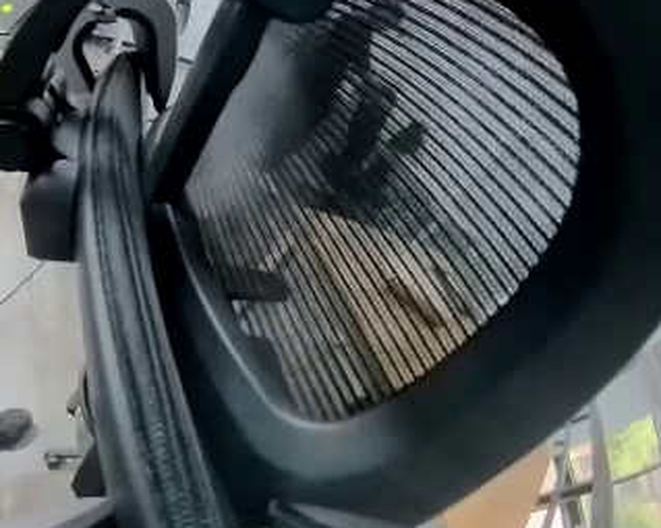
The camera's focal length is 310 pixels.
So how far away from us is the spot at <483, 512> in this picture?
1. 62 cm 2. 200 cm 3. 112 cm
1.

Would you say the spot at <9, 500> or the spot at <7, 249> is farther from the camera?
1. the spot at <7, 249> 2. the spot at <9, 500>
1.

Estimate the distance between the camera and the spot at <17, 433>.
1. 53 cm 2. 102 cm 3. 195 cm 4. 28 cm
1.

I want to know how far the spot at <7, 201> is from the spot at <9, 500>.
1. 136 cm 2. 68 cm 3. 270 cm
1.

